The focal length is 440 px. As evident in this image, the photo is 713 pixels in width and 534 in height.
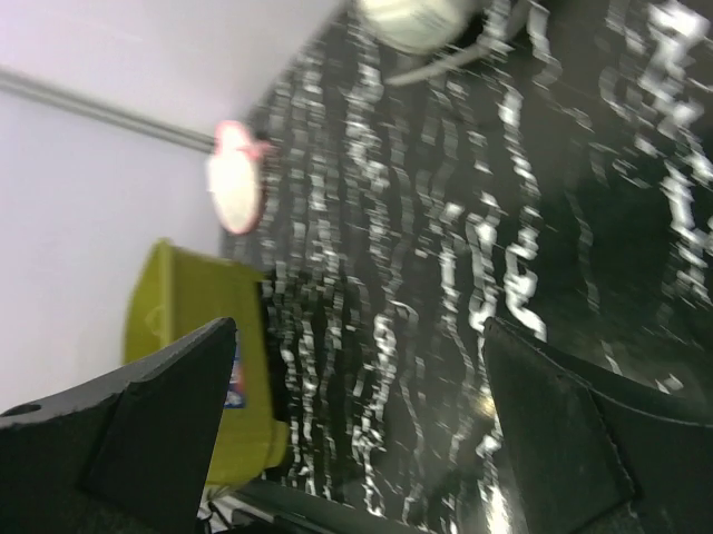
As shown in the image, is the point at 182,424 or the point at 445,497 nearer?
the point at 182,424

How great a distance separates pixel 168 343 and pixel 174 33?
0.52 meters

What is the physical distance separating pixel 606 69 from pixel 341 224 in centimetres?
33.8

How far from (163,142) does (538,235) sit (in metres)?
0.88

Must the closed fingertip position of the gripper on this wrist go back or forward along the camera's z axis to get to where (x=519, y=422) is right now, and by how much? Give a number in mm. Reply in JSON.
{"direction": "back", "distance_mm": 34}

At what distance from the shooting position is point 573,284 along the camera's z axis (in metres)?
0.31

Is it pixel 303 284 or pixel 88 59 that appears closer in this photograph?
pixel 303 284

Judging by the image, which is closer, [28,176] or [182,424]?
[182,424]

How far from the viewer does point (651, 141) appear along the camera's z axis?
0.28m

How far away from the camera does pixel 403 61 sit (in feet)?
1.68

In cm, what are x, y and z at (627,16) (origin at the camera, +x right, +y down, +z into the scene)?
(19.1, -18.3, 30.8)

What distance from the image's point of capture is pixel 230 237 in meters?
0.91

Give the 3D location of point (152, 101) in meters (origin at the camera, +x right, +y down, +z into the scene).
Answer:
(-0.426, -0.347, 0.882)

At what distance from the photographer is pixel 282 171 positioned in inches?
29.34

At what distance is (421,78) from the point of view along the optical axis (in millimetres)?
483

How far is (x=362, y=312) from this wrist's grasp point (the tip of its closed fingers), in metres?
0.36

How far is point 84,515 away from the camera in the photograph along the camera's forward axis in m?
0.07

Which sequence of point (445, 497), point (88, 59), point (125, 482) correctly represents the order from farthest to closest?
point (88, 59), point (445, 497), point (125, 482)

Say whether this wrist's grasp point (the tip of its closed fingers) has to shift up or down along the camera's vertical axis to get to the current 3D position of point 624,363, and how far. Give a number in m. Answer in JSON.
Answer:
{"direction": "down", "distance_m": 0.040}

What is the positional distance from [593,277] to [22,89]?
38.95 inches

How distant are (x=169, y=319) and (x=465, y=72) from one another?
18.18 inches

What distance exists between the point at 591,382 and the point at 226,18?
78.3 centimetres

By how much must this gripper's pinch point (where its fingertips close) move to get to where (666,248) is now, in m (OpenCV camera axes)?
(0.192, -0.034, 0.119)

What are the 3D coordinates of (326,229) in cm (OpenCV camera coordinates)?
(-4.6, -5.7, 59.7)

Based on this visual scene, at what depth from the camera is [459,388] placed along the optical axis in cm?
38.0

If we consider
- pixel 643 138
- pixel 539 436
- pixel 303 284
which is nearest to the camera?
pixel 539 436

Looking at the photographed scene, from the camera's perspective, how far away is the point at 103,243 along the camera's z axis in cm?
84.5
